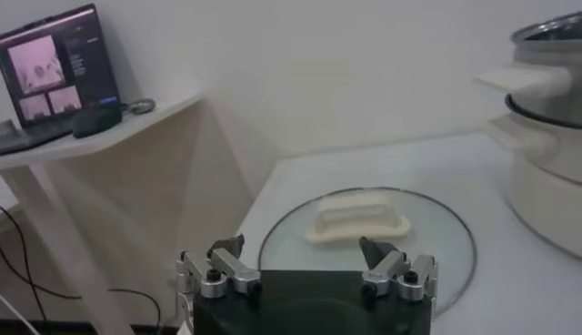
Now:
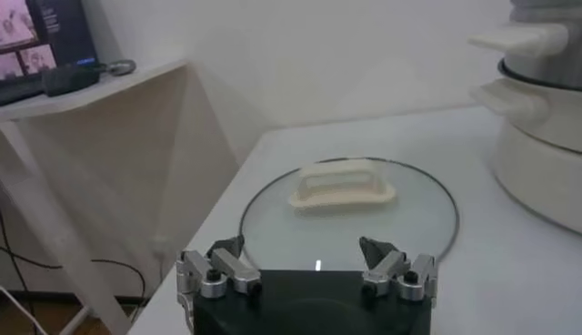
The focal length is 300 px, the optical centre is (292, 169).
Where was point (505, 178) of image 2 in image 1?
[520, 209]
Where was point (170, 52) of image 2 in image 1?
[186, 88]
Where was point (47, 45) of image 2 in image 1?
[73, 87]
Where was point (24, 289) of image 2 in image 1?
[43, 318]
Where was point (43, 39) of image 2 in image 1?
[69, 81]
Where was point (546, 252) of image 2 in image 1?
[570, 288]
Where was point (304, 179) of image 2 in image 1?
[321, 214]
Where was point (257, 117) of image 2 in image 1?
[270, 147]
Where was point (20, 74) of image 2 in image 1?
[48, 113]
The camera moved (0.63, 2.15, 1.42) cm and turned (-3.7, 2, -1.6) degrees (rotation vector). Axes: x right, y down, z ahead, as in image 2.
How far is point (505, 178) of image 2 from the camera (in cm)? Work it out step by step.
Same point in image 1: (520, 209)
Lens distortion: small
Corrected for the turn = (520, 209) rotated by (3.7, -2, 1.6) degrees = (502, 195)
Shift in y = 195 - 178 = 17 px
Pixels from centre = 195 - 169 = 26 px
Depth = (focal length × move down - pixels from centre × move ahead) / shift = (300 × 2.15 - 26 × 1.42) / 17 = (645 - 36.92) / 17 = 608.08 / 17 = 35.8 cm
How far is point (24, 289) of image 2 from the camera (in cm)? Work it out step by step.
Same point in image 1: (43, 318)
Lens distortion: small
Corrected for the turn = (43, 318) rotated by (3.7, -2, 1.6) degrees = (29, 292)
Shift in x = 29 - 24 = 5 px, too small to triangulate
Estimated depth ≈ 131.8 cm
